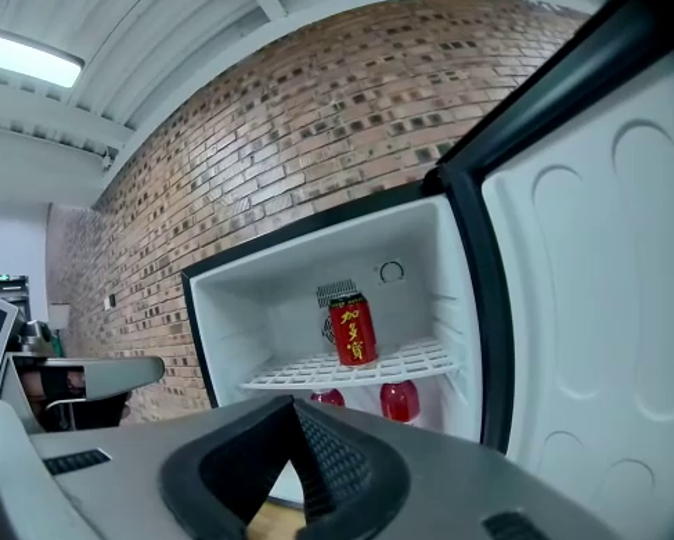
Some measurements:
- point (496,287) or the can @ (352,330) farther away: The can @ (352,330)
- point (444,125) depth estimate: 59.5 cm
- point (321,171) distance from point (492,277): 65.1 cm
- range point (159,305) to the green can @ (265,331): Not found
